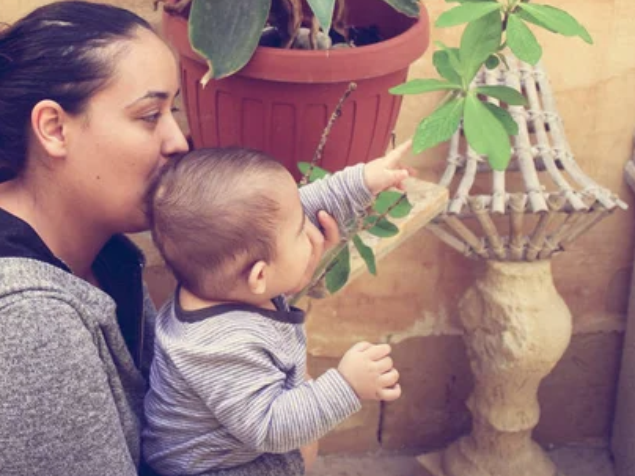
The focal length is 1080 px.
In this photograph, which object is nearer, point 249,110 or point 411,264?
point 249,110

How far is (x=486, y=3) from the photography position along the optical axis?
1.28 m

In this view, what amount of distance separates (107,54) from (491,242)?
1.04m

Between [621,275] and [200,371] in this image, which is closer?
[200,371]

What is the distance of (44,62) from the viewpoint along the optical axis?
55.2 inches

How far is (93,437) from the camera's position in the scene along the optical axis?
51.7 inches

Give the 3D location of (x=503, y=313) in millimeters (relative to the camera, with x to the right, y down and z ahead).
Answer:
(383, 155, 2240)

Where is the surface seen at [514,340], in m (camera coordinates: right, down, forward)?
(0.41, 0.21, 2.24)

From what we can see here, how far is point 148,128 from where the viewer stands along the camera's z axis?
4.75 ft

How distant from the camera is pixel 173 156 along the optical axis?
148 centimetres

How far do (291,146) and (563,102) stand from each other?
852 millimetres

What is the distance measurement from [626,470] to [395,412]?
55 centimetres

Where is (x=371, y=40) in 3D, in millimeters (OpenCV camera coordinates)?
(90, -330, 1808)

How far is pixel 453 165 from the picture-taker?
2.22 meters

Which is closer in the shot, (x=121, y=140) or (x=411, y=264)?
(x=121, y=140)

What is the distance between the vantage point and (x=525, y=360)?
7.36 feet

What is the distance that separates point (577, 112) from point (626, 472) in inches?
33.9

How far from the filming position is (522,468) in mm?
2398

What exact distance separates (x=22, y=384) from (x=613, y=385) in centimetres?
177

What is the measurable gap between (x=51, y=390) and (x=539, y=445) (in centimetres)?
170

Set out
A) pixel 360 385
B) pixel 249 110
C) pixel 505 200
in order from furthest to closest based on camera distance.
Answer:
1. pixel 505 200
2. pixel 249 110
3. pixel 360 385

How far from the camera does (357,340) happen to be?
2.46 metres

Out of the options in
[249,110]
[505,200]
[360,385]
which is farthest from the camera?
[505,200]
